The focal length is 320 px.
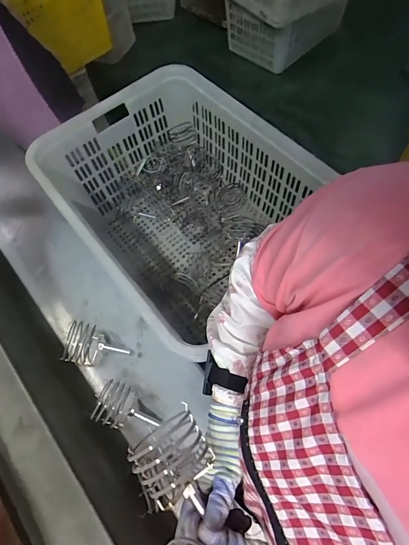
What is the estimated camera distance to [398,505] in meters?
0.214

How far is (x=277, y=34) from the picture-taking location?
57.43 inches

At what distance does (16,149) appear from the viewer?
1.034 meters

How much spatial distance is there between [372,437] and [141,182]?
1.154 metres

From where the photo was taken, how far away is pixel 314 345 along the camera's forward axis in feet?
0.832

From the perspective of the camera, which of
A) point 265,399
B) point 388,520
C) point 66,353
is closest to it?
point 388,520

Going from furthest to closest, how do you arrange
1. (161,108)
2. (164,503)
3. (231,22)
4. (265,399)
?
(231,22)
(161,108)
(164,503)
(265,399)

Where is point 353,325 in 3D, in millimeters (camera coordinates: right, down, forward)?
(105, 37, 226)

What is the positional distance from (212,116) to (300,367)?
0.919m

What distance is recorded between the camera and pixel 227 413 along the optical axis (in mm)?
430

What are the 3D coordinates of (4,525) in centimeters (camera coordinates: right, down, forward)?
(-30.8, 38.9, 49.8)

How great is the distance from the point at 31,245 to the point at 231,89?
167.9 cm

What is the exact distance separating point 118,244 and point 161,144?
1.322 ft

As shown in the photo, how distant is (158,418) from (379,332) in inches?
24.49

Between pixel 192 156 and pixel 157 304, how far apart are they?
547 millimetres

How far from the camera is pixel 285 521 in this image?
28.5 centimetres

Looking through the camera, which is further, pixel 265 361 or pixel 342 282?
pixel 265 361

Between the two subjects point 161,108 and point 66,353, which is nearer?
point 66,353

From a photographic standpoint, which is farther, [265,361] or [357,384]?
[265,361]

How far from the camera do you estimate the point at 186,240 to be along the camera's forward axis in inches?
47.46

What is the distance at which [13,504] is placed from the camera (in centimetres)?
52.0

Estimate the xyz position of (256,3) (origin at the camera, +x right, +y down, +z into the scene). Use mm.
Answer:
(216, -1115, 1339)

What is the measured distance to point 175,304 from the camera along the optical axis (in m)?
1.114
